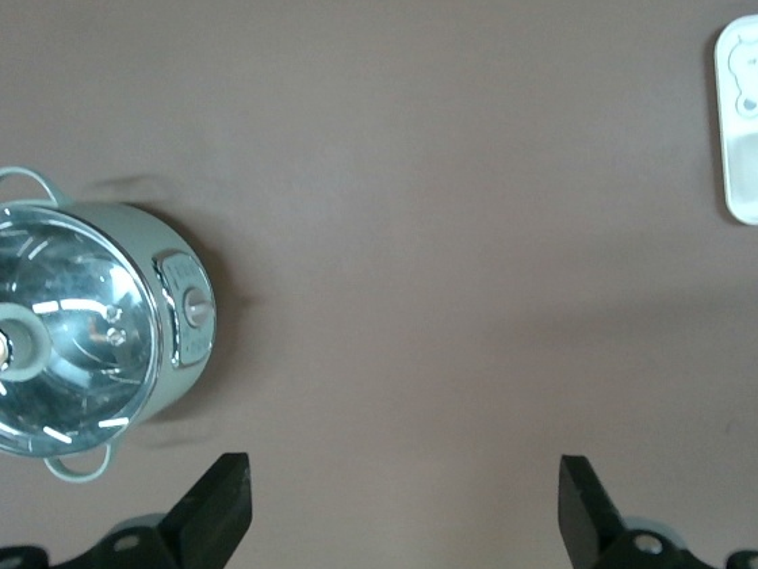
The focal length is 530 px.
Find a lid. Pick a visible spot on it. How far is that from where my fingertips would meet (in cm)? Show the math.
Where the fingertips would meet: pixel (404, 483), depth ≈ 16.4 cm
Lid: pixel (79, 332), depth ≈ 57.3 cm
Ahead = object depth − fingertip depth = 57.3 − 16.4 = 40.9 cm
Right of the fingertips ≈ -38.5 cm
Down from the fingertips ≈ -1.0 cm
Straight-line distance = √(ahead² + right² + down²) = √(40.9² + (-38.5)² + (-1.0)²) = 56.2 cm
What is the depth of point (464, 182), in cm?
59.5
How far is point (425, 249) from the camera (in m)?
0.606
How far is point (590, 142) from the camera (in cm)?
58.7
